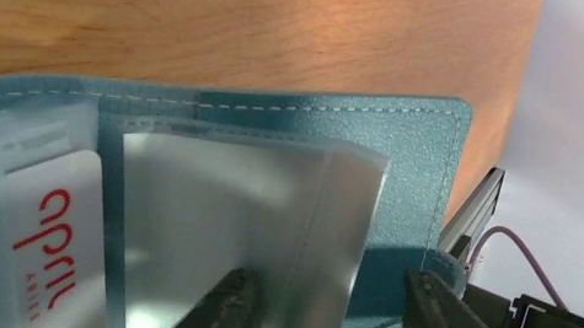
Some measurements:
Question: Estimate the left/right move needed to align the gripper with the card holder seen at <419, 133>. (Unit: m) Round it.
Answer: right: 0.02 metres

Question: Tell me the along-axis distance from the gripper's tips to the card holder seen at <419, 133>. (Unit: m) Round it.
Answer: 0.02 metres

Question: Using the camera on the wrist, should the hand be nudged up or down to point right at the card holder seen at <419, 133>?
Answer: up

